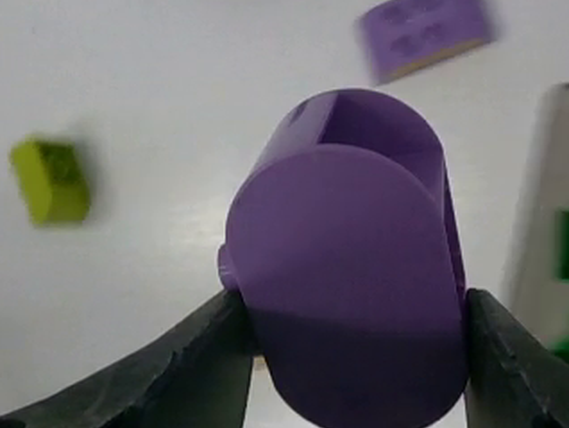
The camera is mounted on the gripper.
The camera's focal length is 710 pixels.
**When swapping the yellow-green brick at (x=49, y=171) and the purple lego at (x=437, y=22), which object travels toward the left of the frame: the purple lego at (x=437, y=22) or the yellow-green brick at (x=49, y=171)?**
The purple lego.

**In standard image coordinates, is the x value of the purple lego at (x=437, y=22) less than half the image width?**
No.

